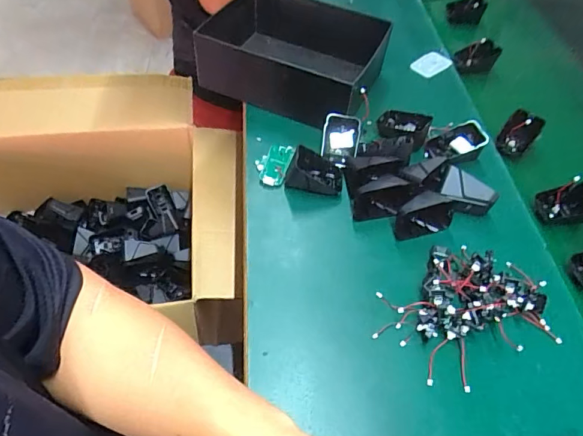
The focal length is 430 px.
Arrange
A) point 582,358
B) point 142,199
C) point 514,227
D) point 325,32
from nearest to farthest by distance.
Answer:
point 582,358, point 514,227, point 325,32, point 142,199

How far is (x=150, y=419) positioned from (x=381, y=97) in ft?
1.917

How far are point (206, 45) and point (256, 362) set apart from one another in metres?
0.407

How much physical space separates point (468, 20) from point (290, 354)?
686mm

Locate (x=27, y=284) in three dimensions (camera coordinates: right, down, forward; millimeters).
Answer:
(-181, 45, 295)

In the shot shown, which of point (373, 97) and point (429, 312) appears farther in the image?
point (373, 97)

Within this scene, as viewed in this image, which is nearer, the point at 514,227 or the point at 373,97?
the point at 514,227

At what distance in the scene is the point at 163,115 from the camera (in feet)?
2.672

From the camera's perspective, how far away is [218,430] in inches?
12.32

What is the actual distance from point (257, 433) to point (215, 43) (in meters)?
0.463

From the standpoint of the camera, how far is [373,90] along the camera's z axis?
0.707 metres

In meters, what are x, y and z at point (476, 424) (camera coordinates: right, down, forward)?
(0.162, 0.180, 0.375)

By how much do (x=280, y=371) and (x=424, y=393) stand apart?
0.434ft

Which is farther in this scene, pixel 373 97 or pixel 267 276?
pixel 373 97

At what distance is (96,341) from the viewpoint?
0.332 m

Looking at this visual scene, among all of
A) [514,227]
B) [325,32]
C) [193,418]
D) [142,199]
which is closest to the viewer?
[193,418]

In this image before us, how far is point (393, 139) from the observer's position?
1.837 ft

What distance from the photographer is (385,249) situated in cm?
48.4

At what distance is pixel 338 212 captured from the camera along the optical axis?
20.29 inches

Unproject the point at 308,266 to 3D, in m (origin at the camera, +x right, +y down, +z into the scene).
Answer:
(0.019, 0.053, 0.468)

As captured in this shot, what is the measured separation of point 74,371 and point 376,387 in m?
0.256

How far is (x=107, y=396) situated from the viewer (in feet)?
1.079

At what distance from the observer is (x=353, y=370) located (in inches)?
15.87
